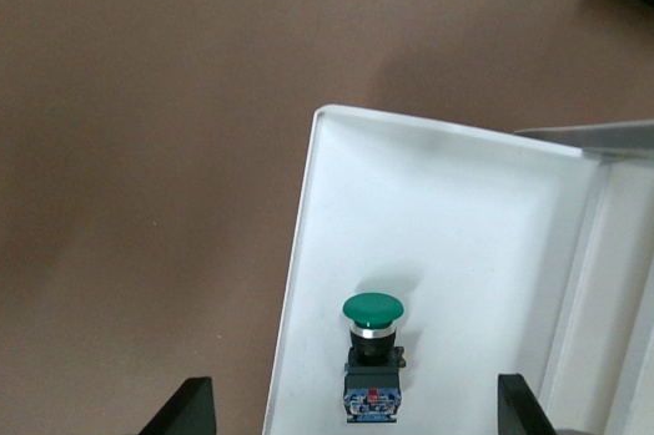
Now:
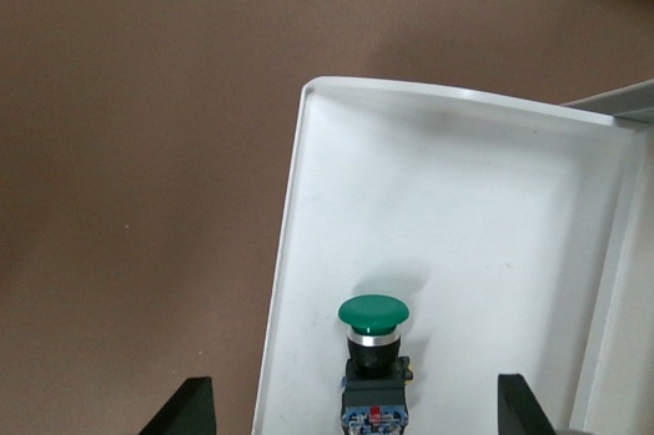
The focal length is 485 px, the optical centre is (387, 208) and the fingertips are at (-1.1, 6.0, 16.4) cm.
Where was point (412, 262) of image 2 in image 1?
[408, 265]
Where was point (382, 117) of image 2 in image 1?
[386, 139]
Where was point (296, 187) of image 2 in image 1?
[308, 199]
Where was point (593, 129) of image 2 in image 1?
[565, 159]
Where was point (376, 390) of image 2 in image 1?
[374, 375]
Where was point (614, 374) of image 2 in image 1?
[571, 371]
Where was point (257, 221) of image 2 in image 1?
[272, 221]
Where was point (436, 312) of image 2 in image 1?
[428, 308]
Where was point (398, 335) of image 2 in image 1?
[394, 329]
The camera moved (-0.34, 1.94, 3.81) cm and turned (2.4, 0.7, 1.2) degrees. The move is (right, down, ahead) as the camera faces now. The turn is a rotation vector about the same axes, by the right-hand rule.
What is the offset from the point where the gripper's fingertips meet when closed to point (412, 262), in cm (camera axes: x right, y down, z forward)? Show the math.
Match in image 1: (408, 265)
Lens distortion: small
With the camera's turn undone = (408, 265) rotated by (-2.4, -0.7, -1.2) degrees = (404, 285)
Disparity in y = 285 - 262 = 23 px
Pixels from centre = 285 - 208 = 77 px
Depth = (focal length · move down - pixels from centre · move ahead) / disparity = (485 · 1.94 - 77 · 3.81) / 23 = (940.9 - 293.37) / 23 = 647.53 / 23 = 28.2 cm
Right of the camera = (x - centre x) · depth / focal length = (412 - 387) · 28.2 / 485 = 1.5 cm
Down from the camera = (y - centre y) · depth / focal length = (262 - 208) · 28.2 / 485 = 3.1 cm
From the fingertips = (right, down, depth) - fingertips = (1.5, 3.1, 28.2) - (-1.1, 6.0, 16.4) = (2.6, -2.9, 11.8) cm
Between the fingers? no
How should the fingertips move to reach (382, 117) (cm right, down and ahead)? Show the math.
Match in image 1: (386, 139)
Lens distortion: small
With the camera's turn undone = (386, 139) rotated by (-2.4, -0.7, -1.2) degrees = (379, 160)
Disparity in y = 160 - 117 = 43 px
Pixels from centre = 160 - 208 = -48 px
Depth = (focal length · move down - pixels from centre · move ahead) / disparity = (485 · 1.94 - (-48) · 3.81) / 43 = (940.9 - (-182.88)) / 43 = 1123.78 / 43 = 26.1 cm
Right of the camera = (x - centre x) · depth / focal length = (382 - 387) · 26.1 / 485 = -0.3 cm
Down from the camera = (y - centre y) · depth / focal length = (117 - 208) · 26.1 / 485 = -4.9 cm
From the fingertips = (right, down, depth) - fingertips = (-0.3, -4.9, 26.1) - (-1.1, 6.0, 16.4) = (0.8, -10.9, 9.7) cm
Between the fingers? no
